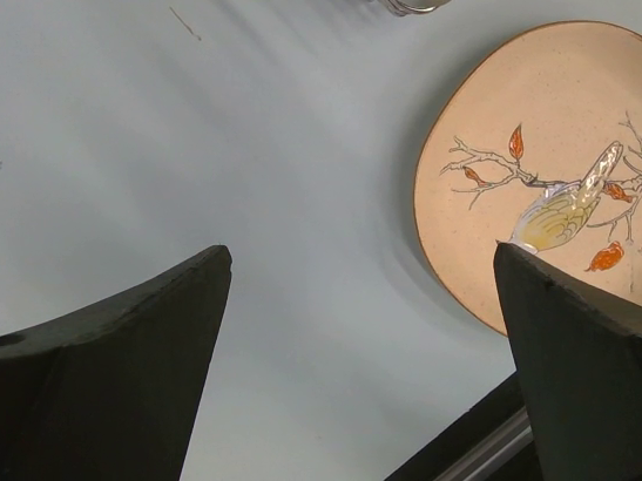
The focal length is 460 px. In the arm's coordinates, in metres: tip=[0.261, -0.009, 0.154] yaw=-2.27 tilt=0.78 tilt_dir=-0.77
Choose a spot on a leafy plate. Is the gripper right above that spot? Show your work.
Leafy plate: pixel (574, 176)
Where the gripper would land: (349, 208)
Offset right in the picture ~ 0.148 m
Offset up in the picture ~ 0.018 m
Picture right, in the arm's axes = (cos(yaw), sin(yaw)) = (cos(-2.27), sin(-2.27)) = (-0.644, -0.765)
Picture up, in the arm's axes = (-sin(yaw), cos(yaw)) = (0.765, -0.644)
Move = offset right * picture right + offset up * picture up = 0.148 * (-0.644, -0.765) + 0.018 * (0.765, -0.644) = (-0.082, -0.125) m
Target = tip + move = (0.261, -0.009) + (-0.082, -0.125) = (0.179, -0.134) m
Distance to move = sqrt((-0.082)**2 + (-0.125)**2) = 0.149 m
Lined up (within 0.02 m)? 0.149 >= 0.02, so no
